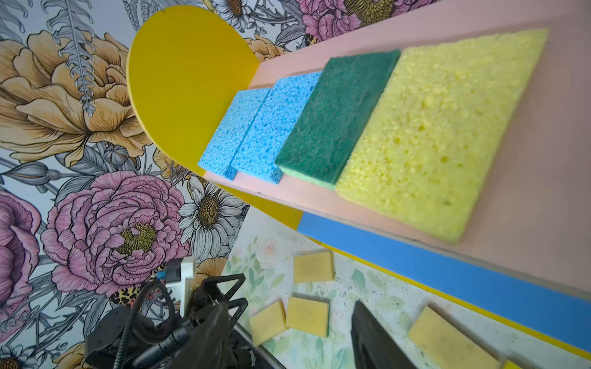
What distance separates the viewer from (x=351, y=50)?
22.2 cm

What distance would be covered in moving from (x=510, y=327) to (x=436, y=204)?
43.3 cm

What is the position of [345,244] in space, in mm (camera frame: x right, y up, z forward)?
(113, -92, 416)

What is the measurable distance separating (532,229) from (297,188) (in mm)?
145

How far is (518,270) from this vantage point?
0.316ft

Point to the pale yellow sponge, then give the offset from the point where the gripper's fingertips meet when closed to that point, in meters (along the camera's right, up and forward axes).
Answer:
[441,134], offset (0.092, 0.085, 0.029)

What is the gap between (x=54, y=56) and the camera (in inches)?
17.42

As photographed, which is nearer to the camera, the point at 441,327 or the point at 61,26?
the point at 441,327

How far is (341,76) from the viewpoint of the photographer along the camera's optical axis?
187 millimetres

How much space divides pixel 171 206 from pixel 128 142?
0.208 m

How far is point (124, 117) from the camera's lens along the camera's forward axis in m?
0.544

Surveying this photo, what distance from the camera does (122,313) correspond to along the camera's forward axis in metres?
0.326

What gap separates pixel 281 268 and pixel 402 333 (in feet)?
1.132

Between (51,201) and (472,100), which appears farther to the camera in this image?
(51,201)

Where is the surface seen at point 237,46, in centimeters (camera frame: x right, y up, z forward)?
(-7.7, 20.7, 30.5)

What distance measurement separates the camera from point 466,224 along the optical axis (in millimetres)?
113

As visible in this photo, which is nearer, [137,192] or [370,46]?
[370,46]

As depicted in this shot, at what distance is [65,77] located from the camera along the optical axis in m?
0.459
